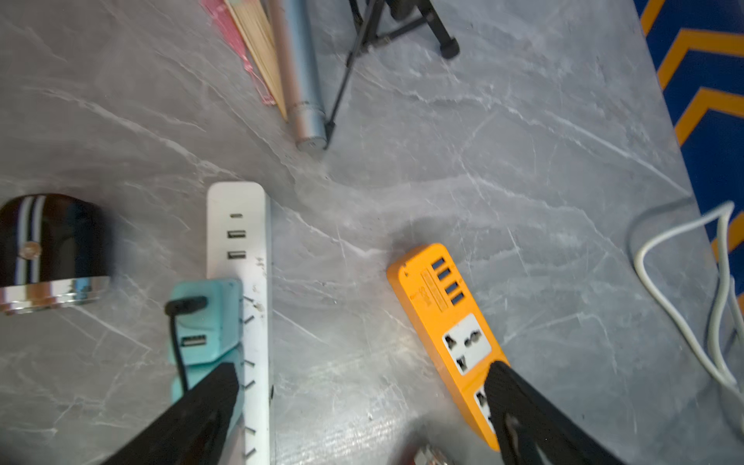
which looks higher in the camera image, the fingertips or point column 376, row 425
the fingertips
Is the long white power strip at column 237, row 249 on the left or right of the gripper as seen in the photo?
left
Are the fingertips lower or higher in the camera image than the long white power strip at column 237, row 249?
lower
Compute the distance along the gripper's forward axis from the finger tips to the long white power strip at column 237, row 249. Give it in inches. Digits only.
3.9
